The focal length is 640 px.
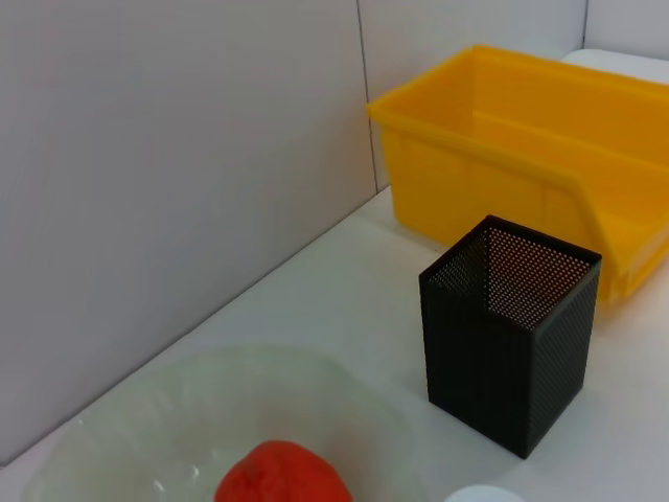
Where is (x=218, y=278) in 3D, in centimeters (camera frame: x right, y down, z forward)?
(-8.6, 2.0, 50.9)

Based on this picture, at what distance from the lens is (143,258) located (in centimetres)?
44.8

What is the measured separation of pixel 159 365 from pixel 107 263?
9.7 cm

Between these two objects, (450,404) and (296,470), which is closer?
(296,470)

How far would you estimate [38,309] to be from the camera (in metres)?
0.403

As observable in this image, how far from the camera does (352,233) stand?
1.897ft

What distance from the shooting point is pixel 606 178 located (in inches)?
20.64

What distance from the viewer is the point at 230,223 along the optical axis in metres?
0.496

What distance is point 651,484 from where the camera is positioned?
1.170 ft

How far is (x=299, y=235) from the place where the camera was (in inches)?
22.13

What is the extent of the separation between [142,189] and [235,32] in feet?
0.408

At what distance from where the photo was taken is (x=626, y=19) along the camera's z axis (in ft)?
2.547

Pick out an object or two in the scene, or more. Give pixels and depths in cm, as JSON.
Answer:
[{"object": "pen holder", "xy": [512, 335], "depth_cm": 32.5}, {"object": "orange", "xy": [282, 477], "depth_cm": 32.2}, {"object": "trash can", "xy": [543, 188], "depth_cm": 41.9}]

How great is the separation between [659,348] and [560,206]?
4.65 inches

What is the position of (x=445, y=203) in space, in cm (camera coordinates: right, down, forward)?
(9.4, -4.0, 50.5)

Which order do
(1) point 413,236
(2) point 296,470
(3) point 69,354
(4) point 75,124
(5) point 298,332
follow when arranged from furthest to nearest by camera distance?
(1) point 413,236, (5) point 298,332, (3) point 69,354, (4) point 75,124, (2) point 296,470

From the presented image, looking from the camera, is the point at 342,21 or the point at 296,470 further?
the point at 342,21

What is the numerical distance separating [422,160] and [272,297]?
6.46 inches
